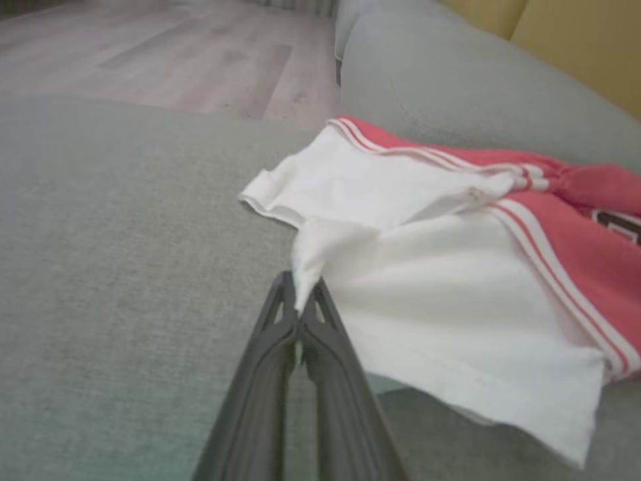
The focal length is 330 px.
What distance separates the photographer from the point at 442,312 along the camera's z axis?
119 mm

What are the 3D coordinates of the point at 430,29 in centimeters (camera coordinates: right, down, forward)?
(29.3, -56.7, 90.4)

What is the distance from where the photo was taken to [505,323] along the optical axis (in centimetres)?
12.1

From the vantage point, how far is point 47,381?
93 millimetres

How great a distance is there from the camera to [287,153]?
0.236 metres

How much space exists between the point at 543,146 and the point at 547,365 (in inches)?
18.00

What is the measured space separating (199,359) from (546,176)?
0.568ft

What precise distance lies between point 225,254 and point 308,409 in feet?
0.250

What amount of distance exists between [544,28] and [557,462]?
142.2 cm

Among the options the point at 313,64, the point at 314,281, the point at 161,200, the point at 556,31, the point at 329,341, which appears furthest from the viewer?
the point at 313,64

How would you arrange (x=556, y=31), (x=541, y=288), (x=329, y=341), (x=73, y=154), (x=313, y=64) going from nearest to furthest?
1. (x=329, y=341)
2. (x=541, y=288)
3. (x=73, y=154)
4. (x=556, y=31)
5. (x=313, y=64)

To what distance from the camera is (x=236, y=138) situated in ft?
0.800

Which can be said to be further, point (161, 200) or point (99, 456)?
point (161, 200)

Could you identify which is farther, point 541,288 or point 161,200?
point 161,200

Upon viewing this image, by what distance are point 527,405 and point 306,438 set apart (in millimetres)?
72

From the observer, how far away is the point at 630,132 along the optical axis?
548 millimetres

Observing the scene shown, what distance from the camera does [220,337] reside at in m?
0.115

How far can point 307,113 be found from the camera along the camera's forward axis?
4.115 ft

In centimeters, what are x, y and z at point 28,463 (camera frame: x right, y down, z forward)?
(-8.0, 6.1, 7.7)

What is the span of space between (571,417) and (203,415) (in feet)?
0.382

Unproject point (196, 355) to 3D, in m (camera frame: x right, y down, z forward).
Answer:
(-0.043, 0.040, 0.109)

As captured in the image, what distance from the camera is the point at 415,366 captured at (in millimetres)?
111
